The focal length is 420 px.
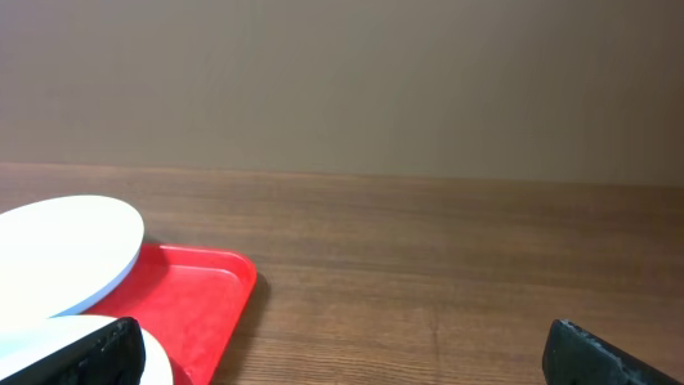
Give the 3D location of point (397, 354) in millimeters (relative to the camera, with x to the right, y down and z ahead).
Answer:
(43, 125, 323)

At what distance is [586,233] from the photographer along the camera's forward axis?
482 mm

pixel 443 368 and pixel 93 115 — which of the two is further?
pixel 93 115

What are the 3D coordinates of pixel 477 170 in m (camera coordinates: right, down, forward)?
(0.198, -0.032, 0.608)

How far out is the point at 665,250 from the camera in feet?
1.484

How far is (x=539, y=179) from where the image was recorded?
0.608m

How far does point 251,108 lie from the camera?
58.9cm

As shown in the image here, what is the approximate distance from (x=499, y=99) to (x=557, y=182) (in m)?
0.156

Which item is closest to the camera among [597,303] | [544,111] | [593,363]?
[593,363]

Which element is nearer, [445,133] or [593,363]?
[593,363]

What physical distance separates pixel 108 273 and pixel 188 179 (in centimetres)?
23.0

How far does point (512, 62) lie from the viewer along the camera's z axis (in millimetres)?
533

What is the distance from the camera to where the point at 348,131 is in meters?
0.595

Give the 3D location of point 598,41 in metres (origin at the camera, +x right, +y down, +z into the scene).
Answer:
(0.321, -0.189, 0.514)

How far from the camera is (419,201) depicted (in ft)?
1.796

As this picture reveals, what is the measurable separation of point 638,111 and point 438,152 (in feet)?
0.878

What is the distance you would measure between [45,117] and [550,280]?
0.708 metres

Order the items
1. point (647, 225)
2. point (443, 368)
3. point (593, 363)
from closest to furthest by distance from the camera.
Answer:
1. point (593, 363)
2. point (443, 368)
3. point (647, 225)

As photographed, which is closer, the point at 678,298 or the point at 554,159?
the point at 678,298

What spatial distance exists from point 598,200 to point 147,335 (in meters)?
0.554

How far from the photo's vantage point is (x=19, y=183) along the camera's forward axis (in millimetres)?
585

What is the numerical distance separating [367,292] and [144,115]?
1.420 ft

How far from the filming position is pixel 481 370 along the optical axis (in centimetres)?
31.1
